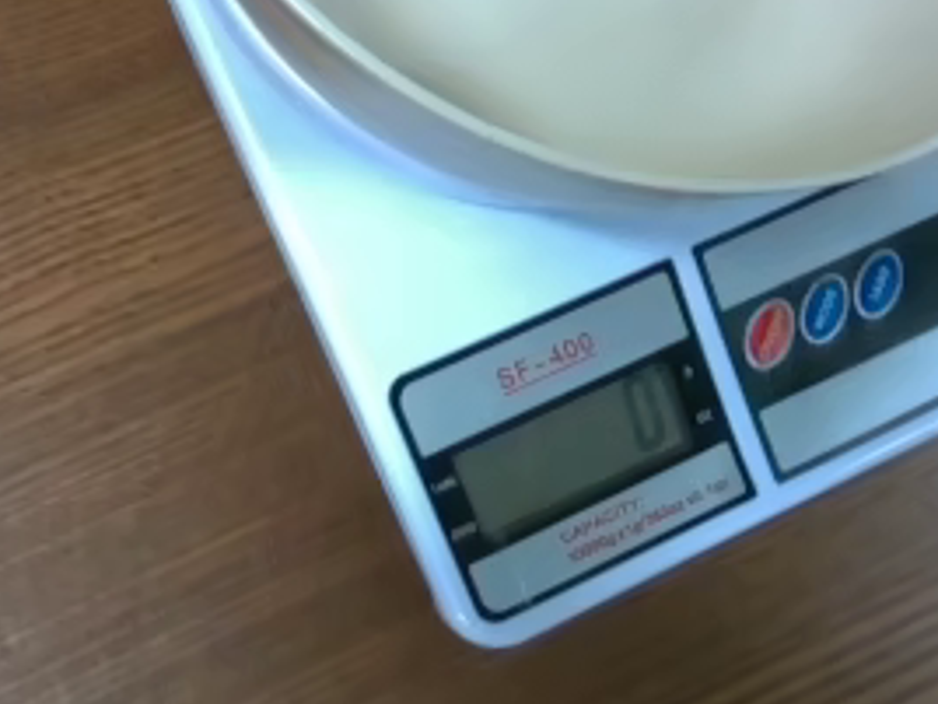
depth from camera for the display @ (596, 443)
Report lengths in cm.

The display @ (596, 443) sits about 24.1 cm away.

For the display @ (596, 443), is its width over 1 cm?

Yep

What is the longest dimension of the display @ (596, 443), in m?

0.050 m or so.

